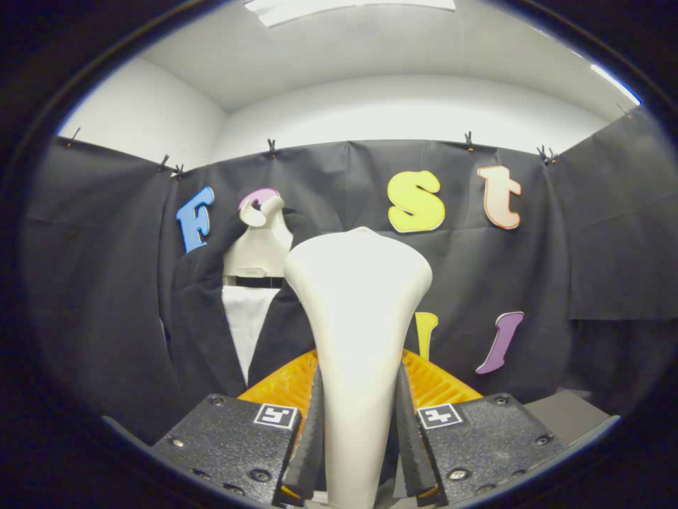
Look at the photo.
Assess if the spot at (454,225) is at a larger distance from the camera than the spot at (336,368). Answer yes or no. yes
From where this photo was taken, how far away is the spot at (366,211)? 0.753 m
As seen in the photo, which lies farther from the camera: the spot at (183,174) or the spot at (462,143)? the spot at (183,174)
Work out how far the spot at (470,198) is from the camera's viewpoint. 0.684 m
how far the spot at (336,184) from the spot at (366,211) 0.162 m
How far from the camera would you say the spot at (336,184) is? 0.786 m
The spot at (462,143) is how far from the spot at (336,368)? 0.964 m
